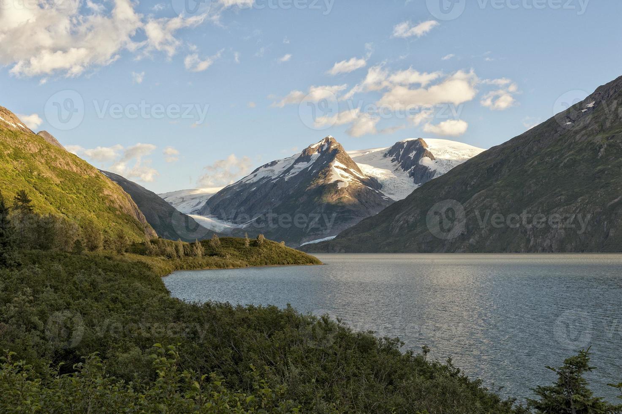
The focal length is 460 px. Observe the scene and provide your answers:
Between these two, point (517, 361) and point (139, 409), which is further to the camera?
point (517, 361)

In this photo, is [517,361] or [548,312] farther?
[548,312]

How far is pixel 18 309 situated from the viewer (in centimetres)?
3388

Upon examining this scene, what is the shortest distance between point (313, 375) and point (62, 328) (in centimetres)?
1798

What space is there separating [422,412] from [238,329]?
16003mm

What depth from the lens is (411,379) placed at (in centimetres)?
2748

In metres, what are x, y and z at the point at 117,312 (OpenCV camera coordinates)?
(-17.16, 9.36, 40.88)

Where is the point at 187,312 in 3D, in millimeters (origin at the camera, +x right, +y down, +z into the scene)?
(-10776, 9176, 40219)

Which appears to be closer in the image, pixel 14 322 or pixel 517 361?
pixel 14 322

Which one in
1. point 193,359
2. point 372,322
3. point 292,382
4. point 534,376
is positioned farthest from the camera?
point 372,322

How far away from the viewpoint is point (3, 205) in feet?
192

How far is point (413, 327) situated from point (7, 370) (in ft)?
142

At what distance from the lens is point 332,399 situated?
23.5m

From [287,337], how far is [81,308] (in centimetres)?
1943

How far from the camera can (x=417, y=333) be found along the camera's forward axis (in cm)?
5000

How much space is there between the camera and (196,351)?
98.8 feet

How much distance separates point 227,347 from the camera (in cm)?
3103

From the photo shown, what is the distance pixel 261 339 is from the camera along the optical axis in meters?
31.0

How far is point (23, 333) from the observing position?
28.4 metres

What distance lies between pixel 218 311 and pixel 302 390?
55.4 feet

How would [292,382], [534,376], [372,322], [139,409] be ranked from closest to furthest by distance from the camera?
[139,409] → [292,382] → [534,376] → [372,322]

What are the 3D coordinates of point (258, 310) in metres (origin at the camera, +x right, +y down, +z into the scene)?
(-4.70, 9.19, 41.09)

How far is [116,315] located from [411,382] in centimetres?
2448
